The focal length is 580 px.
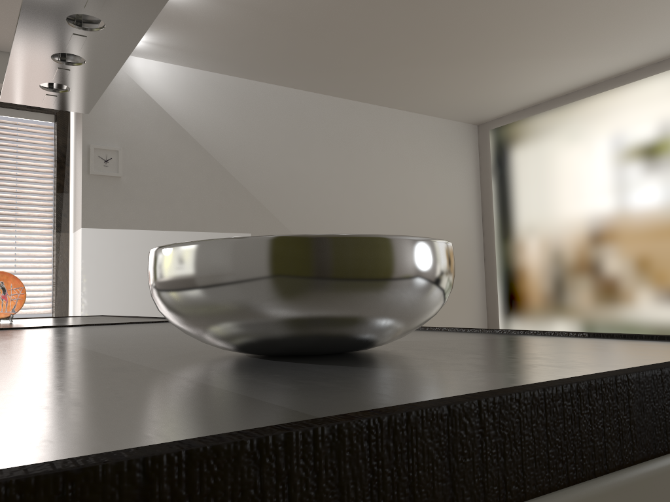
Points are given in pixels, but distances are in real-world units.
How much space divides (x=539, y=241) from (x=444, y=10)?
7.49ft

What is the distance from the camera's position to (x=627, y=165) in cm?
416

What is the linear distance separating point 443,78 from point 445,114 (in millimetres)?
855

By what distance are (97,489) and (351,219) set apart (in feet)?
14.3

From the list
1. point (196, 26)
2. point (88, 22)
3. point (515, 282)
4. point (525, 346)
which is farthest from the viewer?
point (515, 282)

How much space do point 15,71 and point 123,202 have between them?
1.64 metres

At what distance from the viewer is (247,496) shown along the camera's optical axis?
0.21m

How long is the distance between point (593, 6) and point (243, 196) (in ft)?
7.94

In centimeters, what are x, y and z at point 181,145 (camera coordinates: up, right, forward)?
(69, -101, 380)

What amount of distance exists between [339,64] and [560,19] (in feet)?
4.55

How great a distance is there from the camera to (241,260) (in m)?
0.46

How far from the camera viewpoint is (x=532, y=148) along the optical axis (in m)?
4.85

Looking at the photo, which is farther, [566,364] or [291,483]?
[566,364]

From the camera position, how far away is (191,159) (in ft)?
12.6

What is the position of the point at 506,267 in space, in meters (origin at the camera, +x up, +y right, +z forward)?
(-0.15, 1.50, 5.05)

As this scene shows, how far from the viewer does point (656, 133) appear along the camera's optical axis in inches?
157

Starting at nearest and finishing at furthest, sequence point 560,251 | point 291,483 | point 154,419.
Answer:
point 291,483, point 154,419, point 560,251

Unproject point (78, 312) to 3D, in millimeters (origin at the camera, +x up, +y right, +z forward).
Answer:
(-366, -1517, 3435)

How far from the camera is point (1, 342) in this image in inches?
35.6

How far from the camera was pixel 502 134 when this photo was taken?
16.8 feet

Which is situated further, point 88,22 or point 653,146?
point 653,146

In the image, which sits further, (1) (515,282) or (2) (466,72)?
(1) (515,282)

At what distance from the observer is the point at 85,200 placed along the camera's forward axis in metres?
3.45
